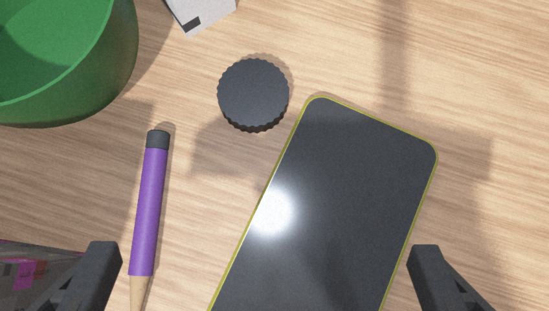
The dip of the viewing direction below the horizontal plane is 78 deg.
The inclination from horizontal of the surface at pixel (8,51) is 0 deg.
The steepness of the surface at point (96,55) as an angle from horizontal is 90 deg.
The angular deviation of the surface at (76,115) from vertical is 12 deg.
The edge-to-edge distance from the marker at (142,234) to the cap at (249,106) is 3cm.
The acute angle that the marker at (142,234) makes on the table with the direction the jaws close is 87 deg.
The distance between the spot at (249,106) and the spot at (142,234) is 8cm.
